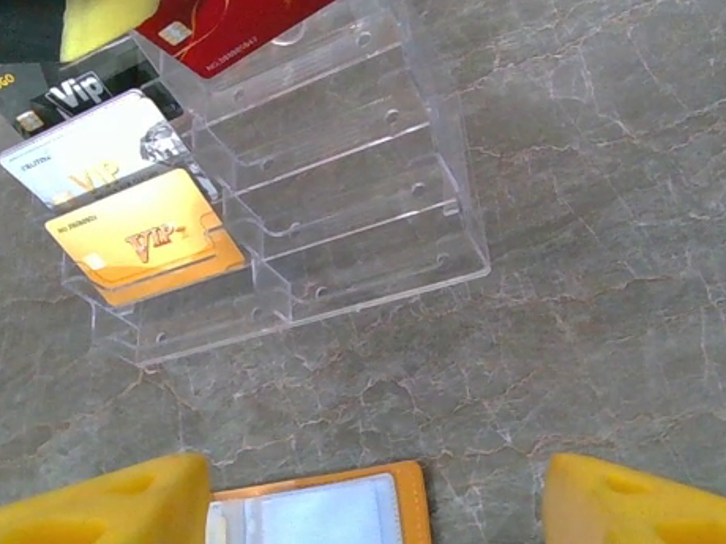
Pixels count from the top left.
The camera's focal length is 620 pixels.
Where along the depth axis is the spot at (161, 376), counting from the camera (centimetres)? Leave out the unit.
32.4
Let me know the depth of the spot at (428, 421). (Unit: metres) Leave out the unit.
0.250
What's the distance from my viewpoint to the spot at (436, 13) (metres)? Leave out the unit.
0.326
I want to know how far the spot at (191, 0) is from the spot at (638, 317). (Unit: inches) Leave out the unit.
7.9
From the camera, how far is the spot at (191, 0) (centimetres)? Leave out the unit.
21.7
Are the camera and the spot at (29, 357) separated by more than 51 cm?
No.
